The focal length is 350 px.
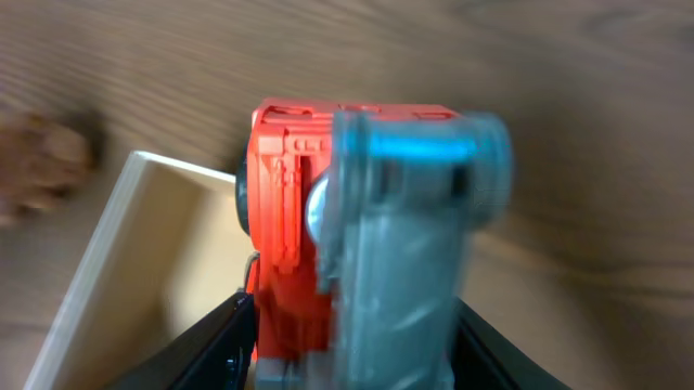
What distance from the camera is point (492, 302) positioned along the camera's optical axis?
30.0cm

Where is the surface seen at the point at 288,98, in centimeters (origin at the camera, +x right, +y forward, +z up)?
(-5.7, 36.3, 9.9)

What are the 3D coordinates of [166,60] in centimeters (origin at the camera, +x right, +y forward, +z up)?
(-19.8, 39.0, 14.9)

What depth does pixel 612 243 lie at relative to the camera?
11.87 inches

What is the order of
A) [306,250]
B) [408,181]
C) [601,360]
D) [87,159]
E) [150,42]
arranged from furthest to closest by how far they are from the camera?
[150,42]
[87,159]
[601,360]
[306,250]
[408,181]

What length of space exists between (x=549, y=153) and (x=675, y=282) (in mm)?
144

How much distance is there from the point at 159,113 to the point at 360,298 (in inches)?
15.16

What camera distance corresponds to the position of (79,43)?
0.41 meters

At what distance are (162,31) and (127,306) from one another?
30.4 centimetres

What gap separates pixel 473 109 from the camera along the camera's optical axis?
1.120 ft

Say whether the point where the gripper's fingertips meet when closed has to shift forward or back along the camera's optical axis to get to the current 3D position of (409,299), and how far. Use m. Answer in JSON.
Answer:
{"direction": "back", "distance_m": 0.031}

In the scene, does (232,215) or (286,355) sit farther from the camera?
(232,215)

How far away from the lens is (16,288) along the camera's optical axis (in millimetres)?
343

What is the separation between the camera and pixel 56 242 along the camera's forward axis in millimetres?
350

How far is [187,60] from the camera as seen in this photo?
1.270 feet

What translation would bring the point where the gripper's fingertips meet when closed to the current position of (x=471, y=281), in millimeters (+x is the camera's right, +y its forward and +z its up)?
(111, 212, -42)

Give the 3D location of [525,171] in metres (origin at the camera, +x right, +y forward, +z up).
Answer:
(0.168, 0.323, 0.020)

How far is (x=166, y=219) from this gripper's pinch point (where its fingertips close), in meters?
0.24

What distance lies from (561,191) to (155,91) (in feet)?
1.38

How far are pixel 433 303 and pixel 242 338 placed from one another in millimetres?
43

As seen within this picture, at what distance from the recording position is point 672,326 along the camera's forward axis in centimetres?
28.3

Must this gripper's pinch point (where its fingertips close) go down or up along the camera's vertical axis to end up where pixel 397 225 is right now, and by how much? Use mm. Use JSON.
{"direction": "up", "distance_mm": 29}

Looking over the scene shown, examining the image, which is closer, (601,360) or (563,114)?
(601,360)

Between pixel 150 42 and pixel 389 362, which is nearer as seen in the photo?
pixel 389 362

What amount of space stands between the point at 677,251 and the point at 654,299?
4.6 cm

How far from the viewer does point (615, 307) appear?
0.29 metres

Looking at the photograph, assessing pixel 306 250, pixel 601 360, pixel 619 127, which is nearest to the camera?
pixel 306 250
